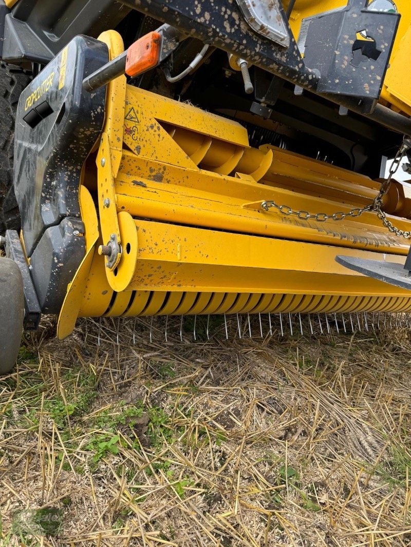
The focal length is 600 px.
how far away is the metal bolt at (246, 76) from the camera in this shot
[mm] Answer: ~1575 millimetres.
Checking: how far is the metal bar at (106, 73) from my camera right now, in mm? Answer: ~1526 millimetres.
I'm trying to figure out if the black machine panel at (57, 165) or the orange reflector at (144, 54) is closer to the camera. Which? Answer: The orange reflector.
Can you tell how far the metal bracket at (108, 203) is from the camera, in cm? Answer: ~173.4 centimetres.
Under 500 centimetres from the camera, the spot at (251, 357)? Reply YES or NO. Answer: YES.
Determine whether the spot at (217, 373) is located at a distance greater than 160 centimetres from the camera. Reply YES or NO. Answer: YES.
